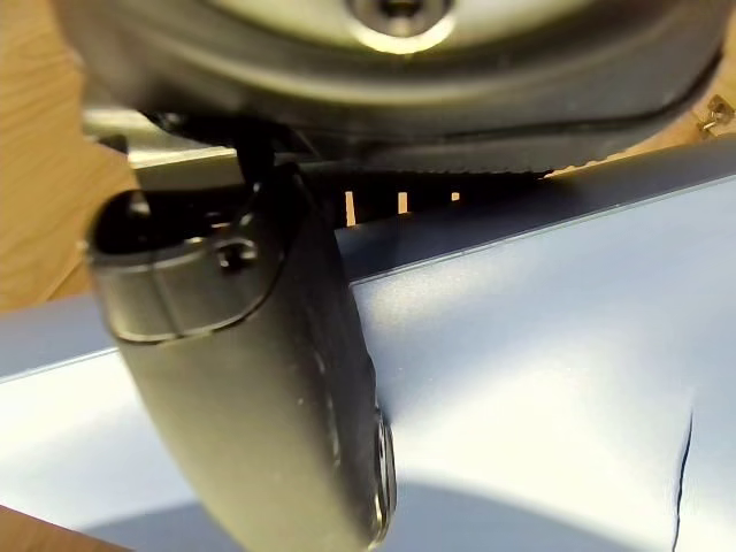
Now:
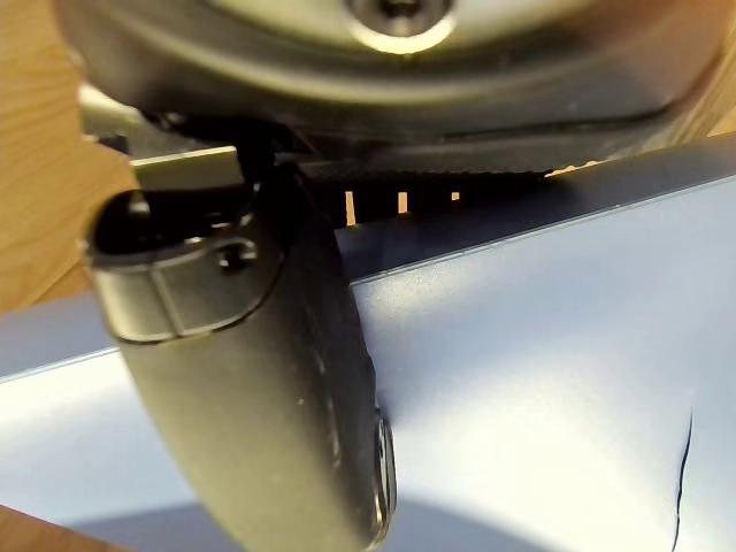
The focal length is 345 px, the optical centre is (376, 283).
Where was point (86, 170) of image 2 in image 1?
[89, 152]
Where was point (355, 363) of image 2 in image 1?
on the gripper
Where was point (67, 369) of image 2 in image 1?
moved
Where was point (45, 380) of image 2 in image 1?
moved
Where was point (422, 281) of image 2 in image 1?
moved
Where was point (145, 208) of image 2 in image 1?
on the gripper
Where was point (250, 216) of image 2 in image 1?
on the gripper
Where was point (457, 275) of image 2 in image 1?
moved
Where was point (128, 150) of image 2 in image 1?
on the gripper
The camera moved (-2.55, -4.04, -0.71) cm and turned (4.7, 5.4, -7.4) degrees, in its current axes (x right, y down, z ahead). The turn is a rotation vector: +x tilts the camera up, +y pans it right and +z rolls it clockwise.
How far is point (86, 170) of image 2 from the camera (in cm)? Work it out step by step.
Same point in image 1: (89, 152)
Lens distortion: small
With the camera's turn undone = (89, 152) rotated by (-4.7, -5.4, 7.4) degrees = (60, 134)
Parallax in y = 134 - 170 = -36 px
Pixels from centre = 134 - 283 = -149 px
Depth = (focal length * move down - pixels from centre * move ahead) / parallax = (345 * (-4.04) - (-149) * (-0.71)) / (-36) = (-1393.8 - 105.79) / (-36) = -1499.59 / (-36) = 41.7 cm
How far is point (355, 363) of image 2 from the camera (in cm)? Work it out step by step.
Same point in image 1: it moves with the camera, so can't triangulate
Estimated depth: about 7.2 cm
